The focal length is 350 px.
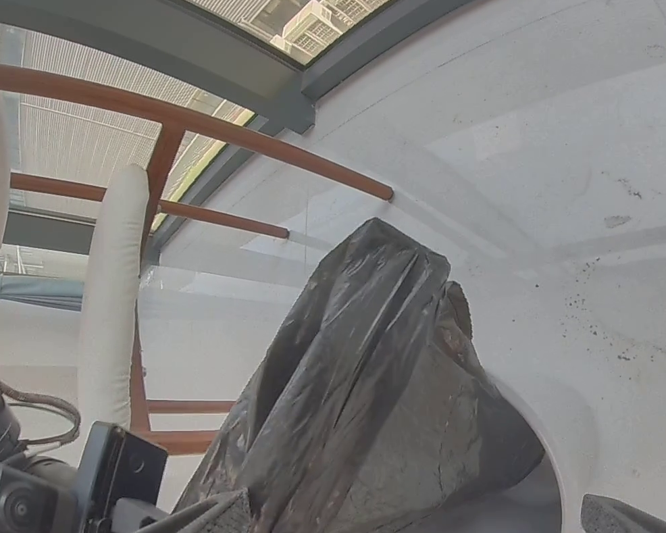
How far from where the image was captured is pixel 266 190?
3.455 feet

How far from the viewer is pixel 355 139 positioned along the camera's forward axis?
0.78 m

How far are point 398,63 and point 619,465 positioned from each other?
2.747 feet

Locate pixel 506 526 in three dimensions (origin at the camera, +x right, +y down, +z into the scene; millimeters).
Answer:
(180, 283, 284)

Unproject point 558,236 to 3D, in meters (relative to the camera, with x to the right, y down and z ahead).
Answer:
(0.293, -0.050, 0.405)

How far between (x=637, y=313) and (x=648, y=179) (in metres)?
0.17

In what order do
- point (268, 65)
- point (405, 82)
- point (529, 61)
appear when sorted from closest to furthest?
point (529, 61), point (405, 82), point (268, 65)

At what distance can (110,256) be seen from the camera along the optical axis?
1.164 ft

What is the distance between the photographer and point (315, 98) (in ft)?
3.03

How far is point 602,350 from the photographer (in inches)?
13.02

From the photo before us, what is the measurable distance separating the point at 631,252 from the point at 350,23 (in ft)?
2.61

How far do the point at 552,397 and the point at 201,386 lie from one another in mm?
1193

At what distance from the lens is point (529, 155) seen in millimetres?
460

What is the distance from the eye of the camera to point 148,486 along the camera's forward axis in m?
0.16

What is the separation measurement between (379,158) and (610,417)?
608mm

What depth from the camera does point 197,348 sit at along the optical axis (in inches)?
51.20

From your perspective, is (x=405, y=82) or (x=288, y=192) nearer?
(x=405, y=82)

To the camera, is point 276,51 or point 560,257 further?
point 276,51

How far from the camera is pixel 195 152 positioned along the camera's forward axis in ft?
4.33

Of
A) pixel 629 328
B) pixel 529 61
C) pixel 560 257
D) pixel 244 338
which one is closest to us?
pixel 629 328

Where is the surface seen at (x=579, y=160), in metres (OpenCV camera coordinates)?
(0.323, -0.159, 0.400)

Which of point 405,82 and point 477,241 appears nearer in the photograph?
point 477,241

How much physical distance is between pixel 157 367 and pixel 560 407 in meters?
1.87
